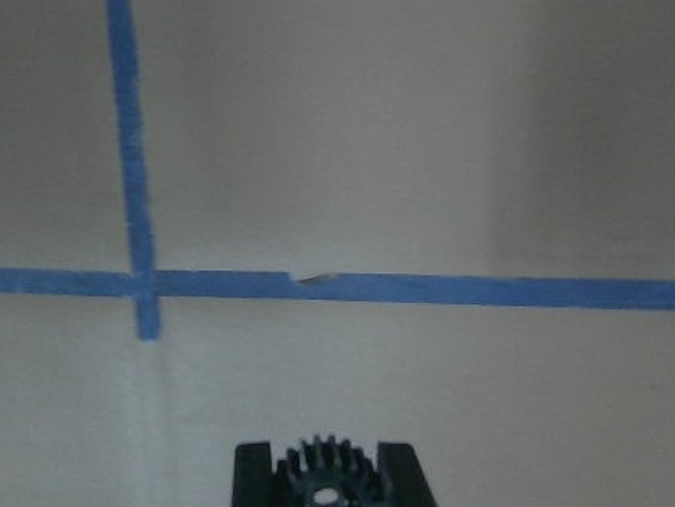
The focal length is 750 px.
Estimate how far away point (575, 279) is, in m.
0.241
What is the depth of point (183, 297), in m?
0.275
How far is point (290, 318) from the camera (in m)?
0.267
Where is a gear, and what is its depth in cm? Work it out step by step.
Location: (327, 486)
Edge pixels: (277, 500), (379, 495)
Apparent span = √((379 - 277)² + (500 - 495)²) = 102 px
Physical span ≈ 1.8 cm
Distance = focal length · physical span / apparent span = 750 · 1.8 / 102 = 13.2 cm
